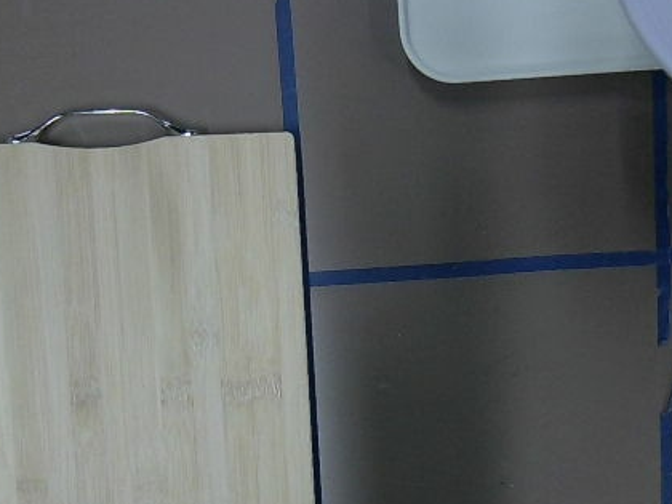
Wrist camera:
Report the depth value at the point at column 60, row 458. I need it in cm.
About 47.5 centimetres.
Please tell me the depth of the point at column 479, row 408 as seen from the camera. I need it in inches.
About 19.2 inches.
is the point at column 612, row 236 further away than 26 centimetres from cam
Yep.
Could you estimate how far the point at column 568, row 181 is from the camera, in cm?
About 48.2 centimetres.
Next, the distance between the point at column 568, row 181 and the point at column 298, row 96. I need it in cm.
About 18.4 centimetres.
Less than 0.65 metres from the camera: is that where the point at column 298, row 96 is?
Yep.
